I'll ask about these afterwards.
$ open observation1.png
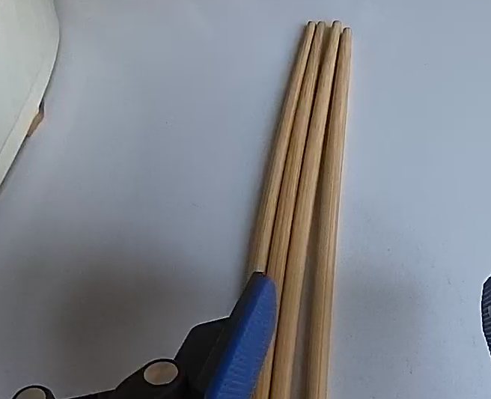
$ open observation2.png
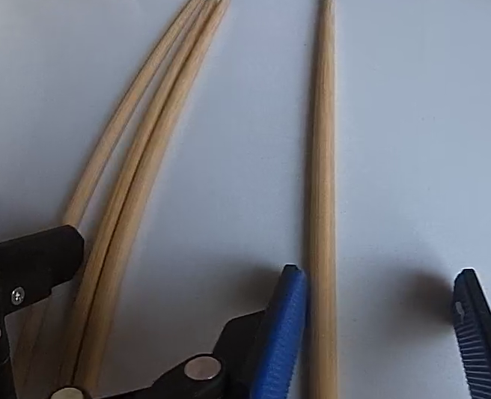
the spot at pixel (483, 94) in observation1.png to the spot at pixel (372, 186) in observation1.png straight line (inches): 2.4
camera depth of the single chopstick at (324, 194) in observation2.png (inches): 5.5
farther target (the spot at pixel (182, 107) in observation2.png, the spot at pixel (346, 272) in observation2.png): spot at pixel (182, 107) in observation2.png
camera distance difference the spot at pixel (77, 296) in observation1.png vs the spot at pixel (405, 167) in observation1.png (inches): 1.4
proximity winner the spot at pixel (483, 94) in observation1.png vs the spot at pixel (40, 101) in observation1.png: spot at pixel (483, 94) in observation1.png
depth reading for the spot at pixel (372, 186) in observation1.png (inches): 6.6
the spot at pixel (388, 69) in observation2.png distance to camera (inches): 6.2
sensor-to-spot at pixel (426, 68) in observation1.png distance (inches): 7.1
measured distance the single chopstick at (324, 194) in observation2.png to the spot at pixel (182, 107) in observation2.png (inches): 2.6
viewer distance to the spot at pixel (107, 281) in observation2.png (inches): 5.5
